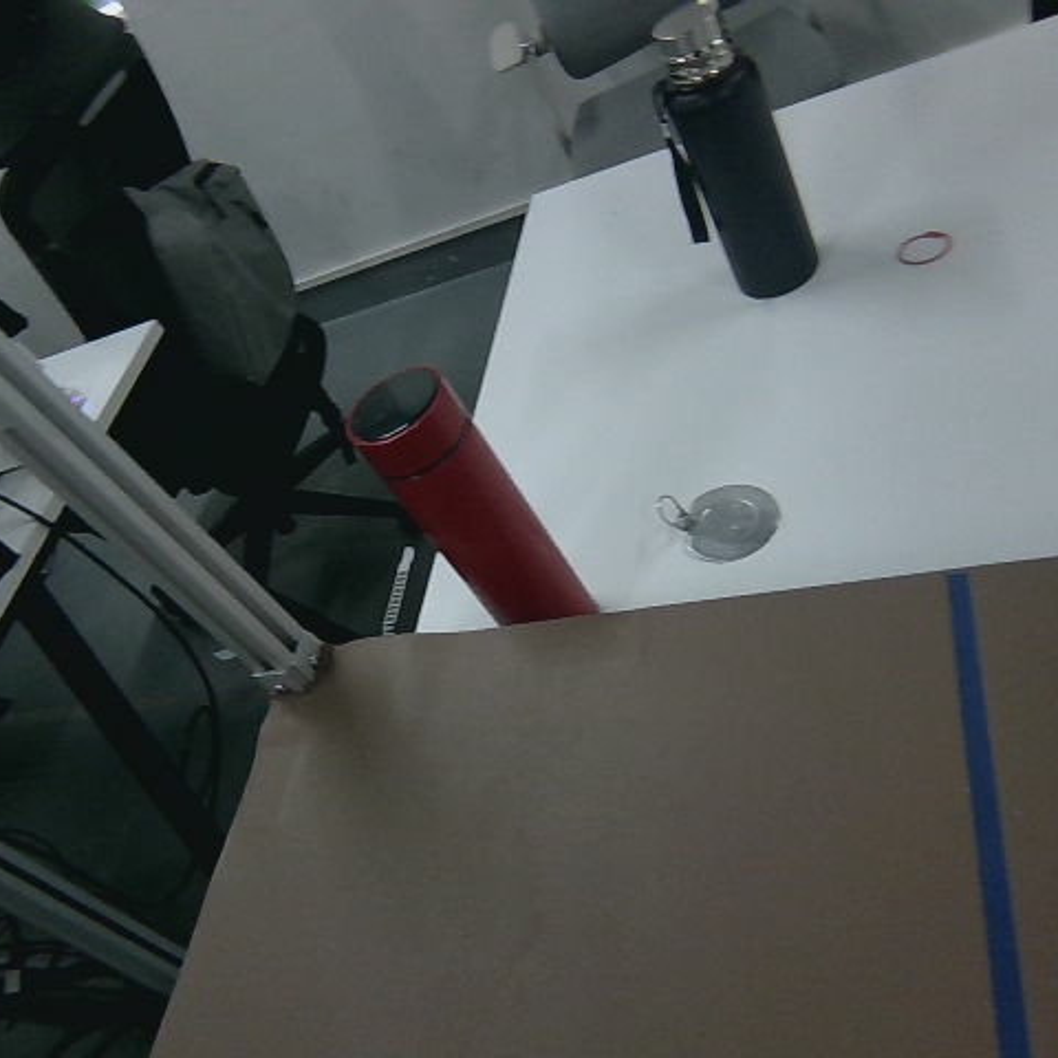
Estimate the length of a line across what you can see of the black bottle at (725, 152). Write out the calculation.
Real span ~ 7.5 cm
Endpoints: (678, 167), (777, 136)
Span in the image = sqrt((777 - 678)**2 + (167 - 136)**2) = 104 px
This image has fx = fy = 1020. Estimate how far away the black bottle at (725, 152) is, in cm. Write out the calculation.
Distance = focal length * real span / span in the image = 1020 * 7.5 / 104 = 73.6 cm
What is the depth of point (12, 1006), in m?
1.57
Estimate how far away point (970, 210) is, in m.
0.80
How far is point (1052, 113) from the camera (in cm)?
82.7
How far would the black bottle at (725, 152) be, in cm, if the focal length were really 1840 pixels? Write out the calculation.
Distance = focal length * real span / span in the image = 1840 * 7.5 / 104 = 132.7 cm
